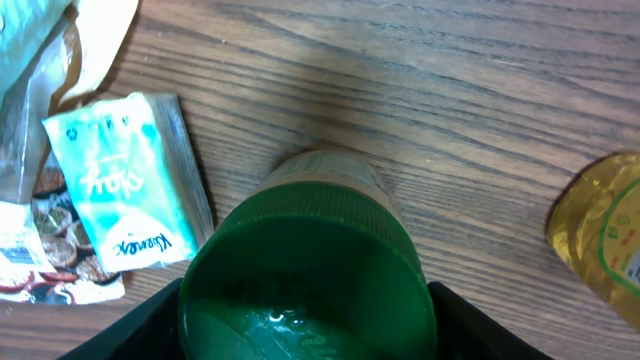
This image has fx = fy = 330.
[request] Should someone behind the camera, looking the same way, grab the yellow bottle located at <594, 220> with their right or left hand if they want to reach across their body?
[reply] left
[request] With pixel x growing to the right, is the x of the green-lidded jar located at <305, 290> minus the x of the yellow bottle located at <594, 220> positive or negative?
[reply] negative
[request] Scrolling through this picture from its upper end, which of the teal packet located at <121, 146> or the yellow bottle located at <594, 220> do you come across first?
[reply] the teal packet
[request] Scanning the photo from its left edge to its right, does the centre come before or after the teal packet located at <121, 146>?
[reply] after
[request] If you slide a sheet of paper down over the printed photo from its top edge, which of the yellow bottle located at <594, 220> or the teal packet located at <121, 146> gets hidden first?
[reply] the teal packet
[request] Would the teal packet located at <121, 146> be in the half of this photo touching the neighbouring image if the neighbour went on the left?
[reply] yes
